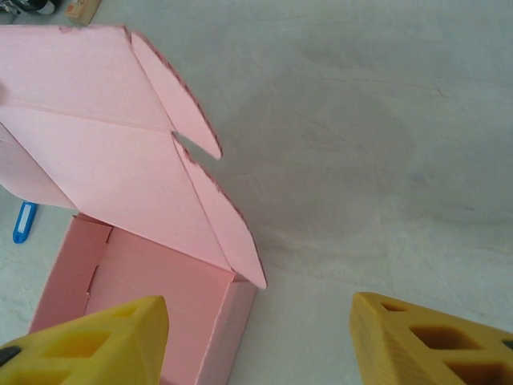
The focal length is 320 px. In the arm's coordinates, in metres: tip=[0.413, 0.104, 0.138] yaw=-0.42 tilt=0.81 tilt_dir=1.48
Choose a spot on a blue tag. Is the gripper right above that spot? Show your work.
Blue tag: pixel (24, 224)
Going straight down, the gripper lands at: (319, 298)
Gap right in the image ≈ -0.300 m
Gap up in the image ≈ 0.072 m
Image right, in the arm's axes = (cos(yaw), sin(yaw)) = (cos(-0.42), sin(-0.42)) = (0.913, -0.408)
Image up, in the arm's axes = (-sin(yaw), cos(yaw)) = (0.408, 0.913)
Move = gap right × image right + gap up × image up = -0.300 × (0.913, -0.408) + 0.072 × (0.408, 0.913) = (-0.245, 0.188) m
Target = tip + move = (0.413, 0.104) + (-0.245, 0.188) = (0.168, 0.292) m
Length of the move = √((-0.245)² + 0.188²) = 0.309 m
Lined up (within 0.02 m)? 0.309 ≥ 0.02, so no
